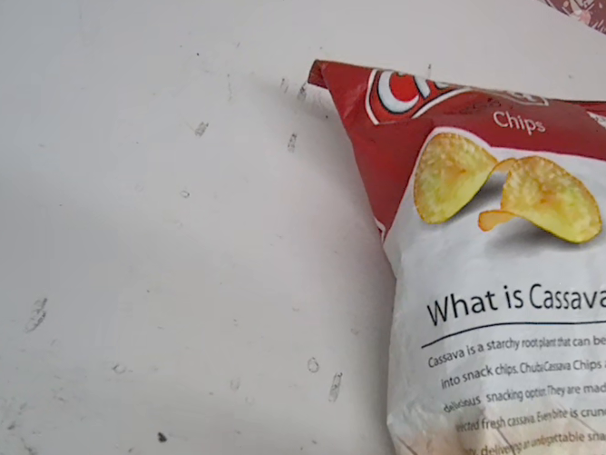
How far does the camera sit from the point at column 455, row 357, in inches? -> 6.9 inches
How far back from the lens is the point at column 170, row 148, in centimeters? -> 26.9 centimeters
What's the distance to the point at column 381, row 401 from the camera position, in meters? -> 0.214 meters
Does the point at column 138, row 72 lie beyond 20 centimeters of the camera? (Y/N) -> Y
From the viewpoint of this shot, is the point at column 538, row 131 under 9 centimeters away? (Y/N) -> N
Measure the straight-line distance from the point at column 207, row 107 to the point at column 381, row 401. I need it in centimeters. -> 14.9 centimeters
